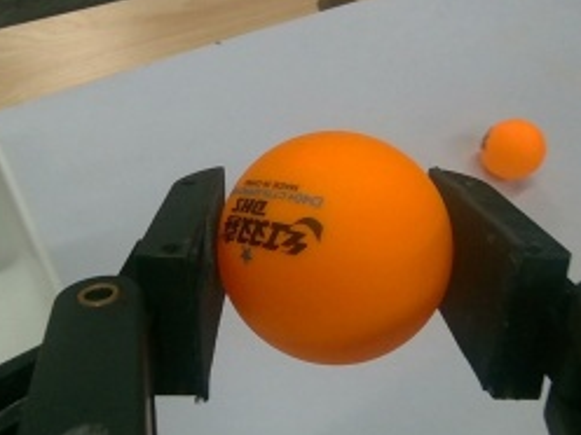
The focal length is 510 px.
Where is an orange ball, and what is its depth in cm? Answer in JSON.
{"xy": [333, 249], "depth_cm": 8.1}
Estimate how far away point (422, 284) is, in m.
0.085
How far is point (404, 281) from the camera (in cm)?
8.3
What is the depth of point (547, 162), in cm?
37.0
